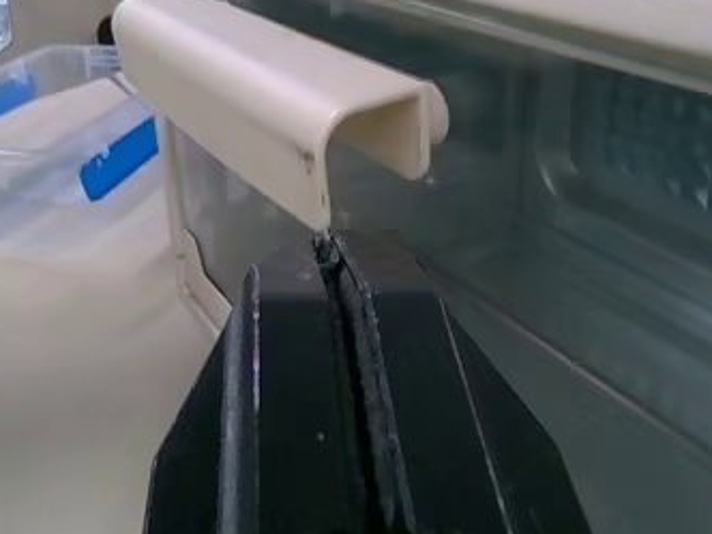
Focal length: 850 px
| depth reading for the spot at pixel <550, 449> | 6.7 cm. |
| farther one between the spot at pixel <50, 307> and the spot at pixel <312, 412> | The spot at pixel <50, 307>. |
| less depth (the spot at pixel <550, 20> vs the spot at pixel <526, 440>) | The spot at pixel <526, 440>. |
| camera-to-spot at pixel <537, 39> distance | 16.8 cm. |
